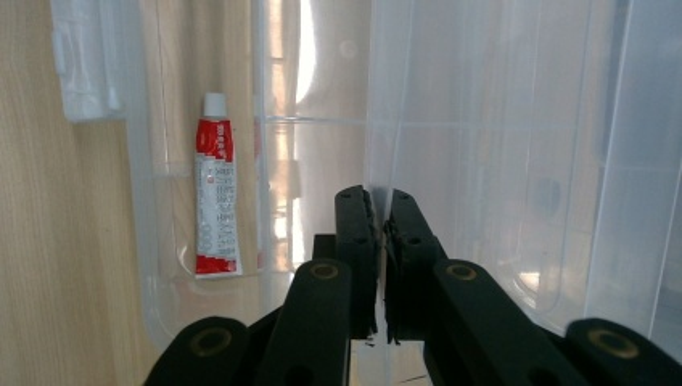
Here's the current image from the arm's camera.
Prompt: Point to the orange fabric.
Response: I can't tell, because I don't see any orange fabric.

